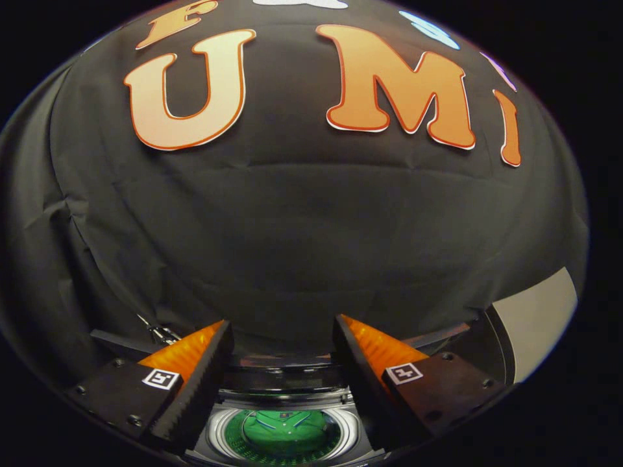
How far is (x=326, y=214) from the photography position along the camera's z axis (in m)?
0.44

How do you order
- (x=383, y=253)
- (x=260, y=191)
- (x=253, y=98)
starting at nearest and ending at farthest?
(x=253, y=98) < (x=260, y=191) < (x=383, y=253)

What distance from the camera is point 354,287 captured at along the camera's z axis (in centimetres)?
55.5

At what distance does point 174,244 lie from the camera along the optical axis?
0.47m

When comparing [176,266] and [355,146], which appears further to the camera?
[176,266]

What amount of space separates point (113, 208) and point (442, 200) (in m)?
0.86

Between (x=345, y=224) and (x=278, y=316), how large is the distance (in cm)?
41.0

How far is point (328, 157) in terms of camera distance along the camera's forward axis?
0.37 m

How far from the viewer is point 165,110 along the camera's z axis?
0.28 m

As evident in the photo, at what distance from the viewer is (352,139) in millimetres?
351

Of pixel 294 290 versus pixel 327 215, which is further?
pixel 294 290

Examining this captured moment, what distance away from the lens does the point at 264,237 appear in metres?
0.46

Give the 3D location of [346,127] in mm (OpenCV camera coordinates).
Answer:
(71, -224, 337)

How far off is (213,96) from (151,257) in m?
0.54

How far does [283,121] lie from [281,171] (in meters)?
0.11

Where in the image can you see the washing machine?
(281,415)

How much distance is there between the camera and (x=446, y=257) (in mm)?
513

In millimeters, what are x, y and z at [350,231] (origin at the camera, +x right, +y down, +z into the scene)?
(87, -4, 463)
